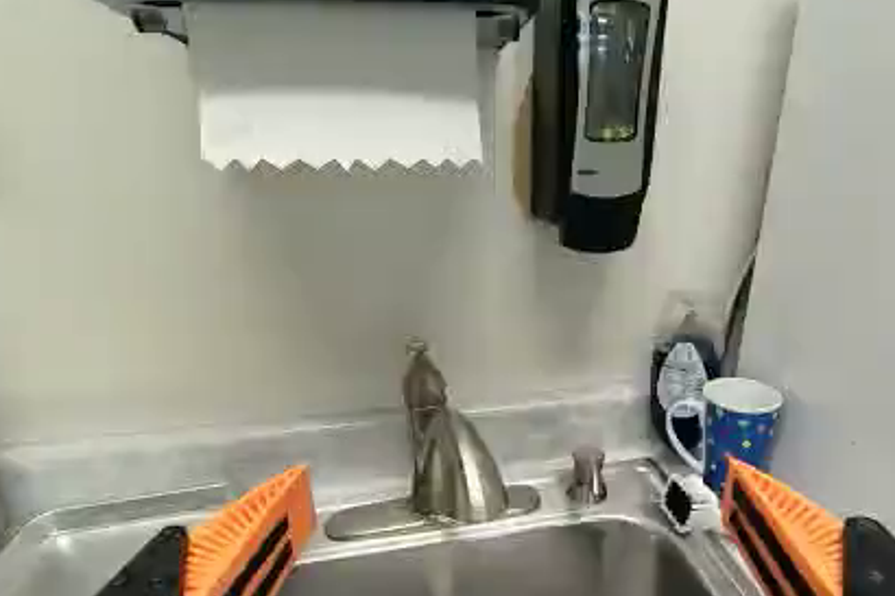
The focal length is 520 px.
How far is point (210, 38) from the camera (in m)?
0.350
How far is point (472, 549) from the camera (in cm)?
61.2
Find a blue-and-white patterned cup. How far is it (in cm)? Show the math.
Pixel: (738, 409)
Edge pixels: (685, 460), (781, 395)
Span in pixels = √((781 - 685)² + (460 - 395)²) = 116 px
True span ≈ 14.3 cm
Depth = focal length × true span / span in pixels = 520 × 14.3 / 116 = 64.1 cm
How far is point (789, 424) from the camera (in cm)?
60.6
